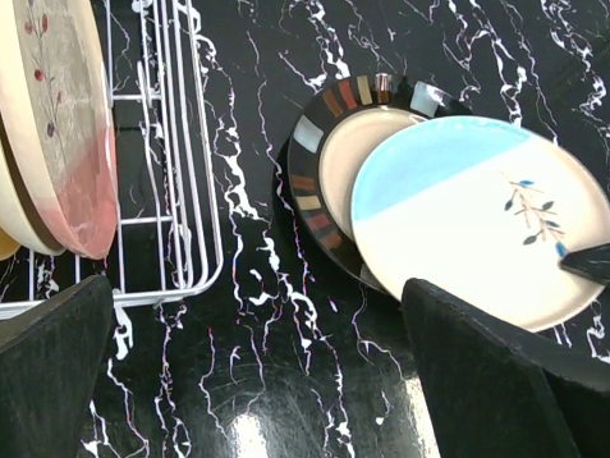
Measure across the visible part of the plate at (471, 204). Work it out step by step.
True span ≈ 19.5 cm
Opposite edges: (354, 185), (595, 245)
Span in the image = √((595 - 354)² + (245 - 185)²) = 248 px
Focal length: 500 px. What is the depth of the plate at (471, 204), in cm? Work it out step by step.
Distance = focal length × true span / span in the image = 500 × 19.5 / 248 = 39.3 cm
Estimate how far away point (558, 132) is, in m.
0.542
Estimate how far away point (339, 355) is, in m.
0.399
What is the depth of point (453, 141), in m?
0.436
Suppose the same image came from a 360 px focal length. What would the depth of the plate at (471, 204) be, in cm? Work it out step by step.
Distance = focal length × true span / span in the image = 360 × 19.5 / 248 = 28.3 cm
